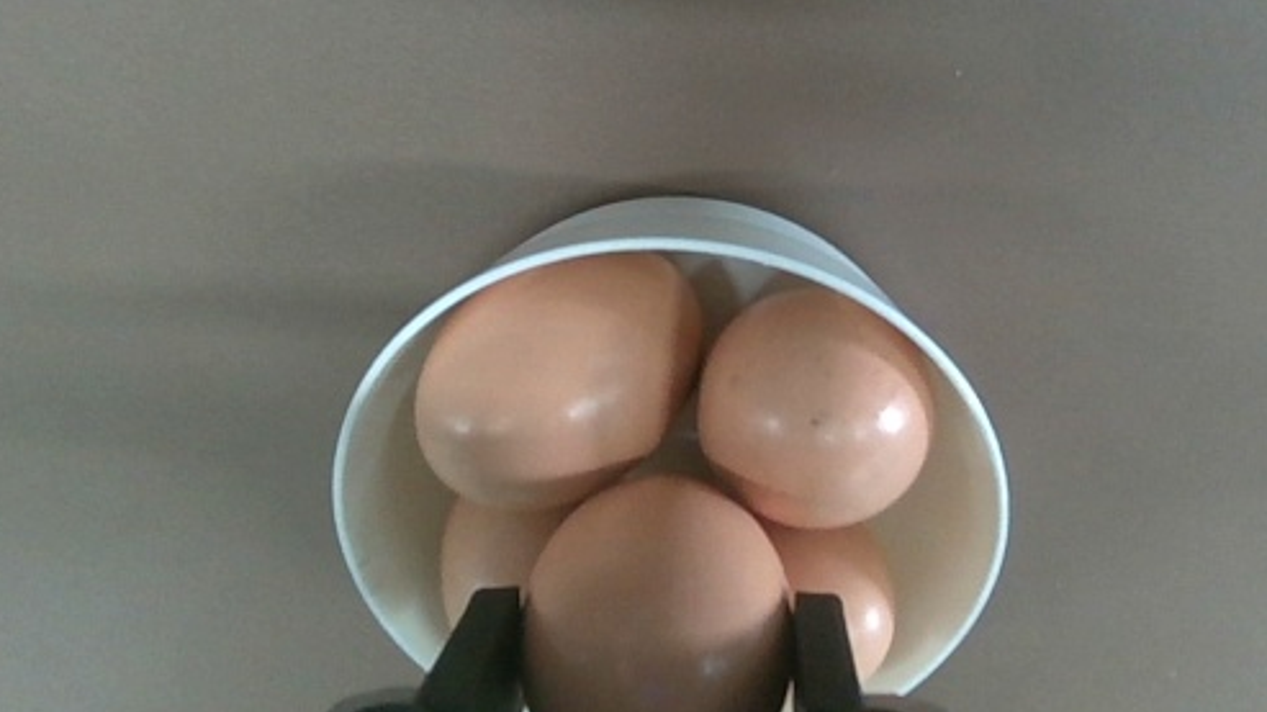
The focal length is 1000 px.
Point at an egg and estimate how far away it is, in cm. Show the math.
Position in the image: (659, 636)
Endpoints: (525, 640), (787, 640)
Span in the image = 787 − 525 = 262 px
Real span ≈ 3.8 cm
Distance from the camera = focal length × real span ÷ span in the image = 1000 × 3.8 ÷ 262 = 14.5 cm
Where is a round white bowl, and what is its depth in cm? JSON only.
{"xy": [381, 415], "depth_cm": 17.3}
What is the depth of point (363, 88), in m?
0.185
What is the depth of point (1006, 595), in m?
0.242
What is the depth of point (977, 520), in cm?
18.0
